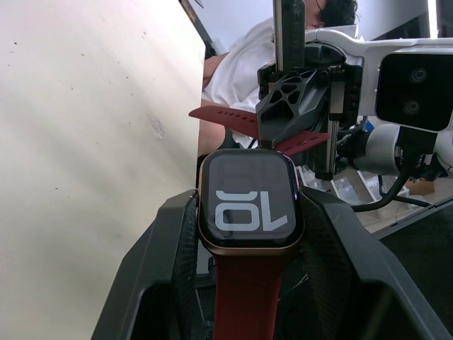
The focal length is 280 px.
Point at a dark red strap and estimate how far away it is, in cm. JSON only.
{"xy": [249, 281], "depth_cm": 9.0}
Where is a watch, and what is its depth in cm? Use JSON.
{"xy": [250, 219], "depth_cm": 8.5}
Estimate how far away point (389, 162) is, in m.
0.29
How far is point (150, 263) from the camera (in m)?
0.06
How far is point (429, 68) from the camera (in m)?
0.13
